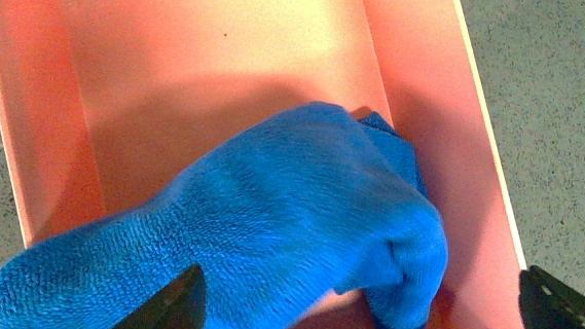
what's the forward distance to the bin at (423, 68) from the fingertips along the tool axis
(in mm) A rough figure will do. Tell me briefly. Around 197 millimeters forward.
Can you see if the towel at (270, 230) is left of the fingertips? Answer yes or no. yes
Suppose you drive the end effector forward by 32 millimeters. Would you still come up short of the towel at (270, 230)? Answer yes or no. yes
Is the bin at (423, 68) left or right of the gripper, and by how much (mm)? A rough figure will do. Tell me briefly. That's 59 millimeters right.
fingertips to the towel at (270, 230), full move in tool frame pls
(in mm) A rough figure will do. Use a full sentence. It's 29 millimeters left, 34 millimeters down and 65 millimeters forward in the gripper's frame.
